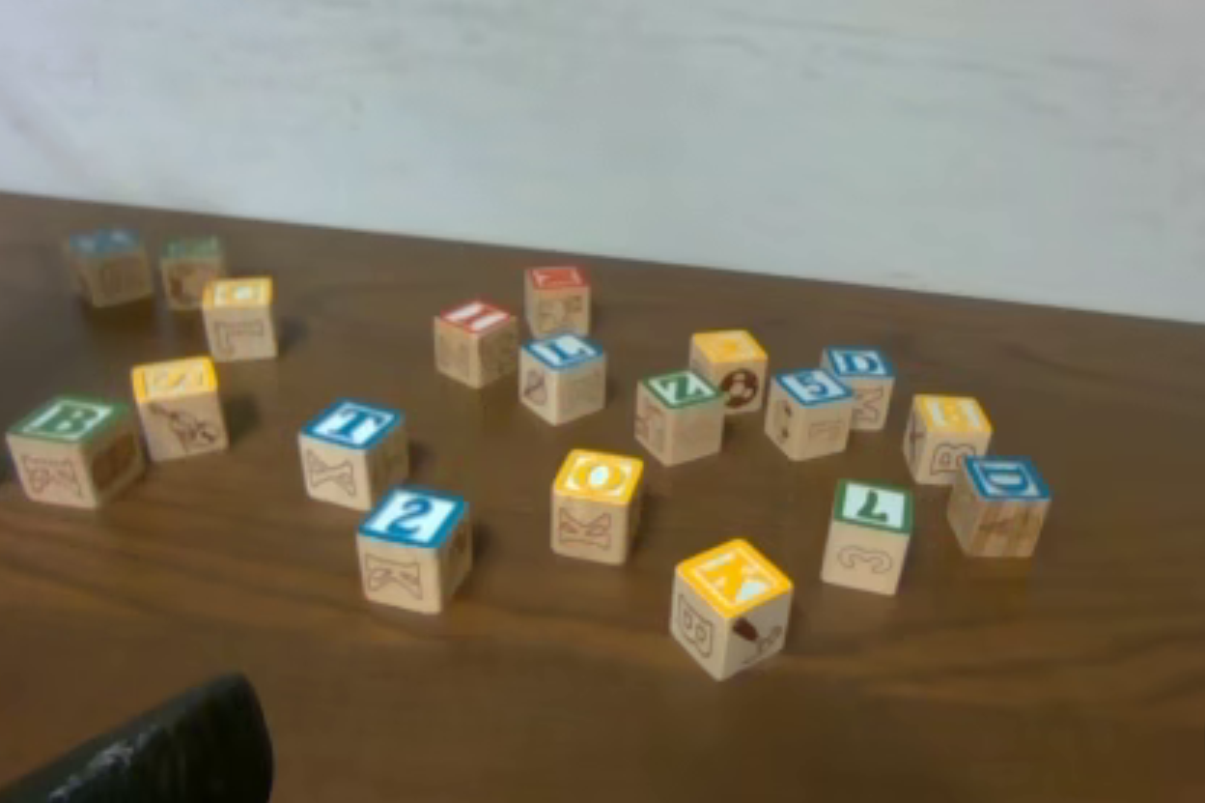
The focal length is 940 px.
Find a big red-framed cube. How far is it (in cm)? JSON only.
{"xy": [473, 329], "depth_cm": 45.0}
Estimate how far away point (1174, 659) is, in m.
0.348
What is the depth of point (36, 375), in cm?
43.4
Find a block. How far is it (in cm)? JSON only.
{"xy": [731, 592], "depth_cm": 30.9}
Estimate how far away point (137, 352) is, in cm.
46.0
